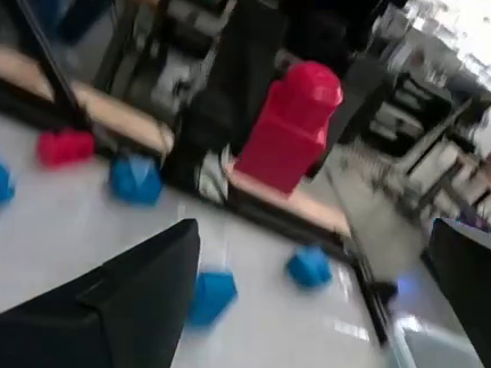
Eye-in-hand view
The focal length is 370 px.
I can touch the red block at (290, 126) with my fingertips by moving 1 cm to the left, 2 cm up and 5 cm forward.
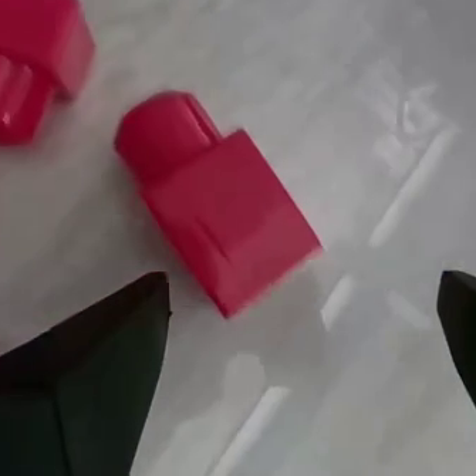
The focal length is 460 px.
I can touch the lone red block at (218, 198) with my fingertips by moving 2 cm to the left, 2 cm up and 1 cm forward.
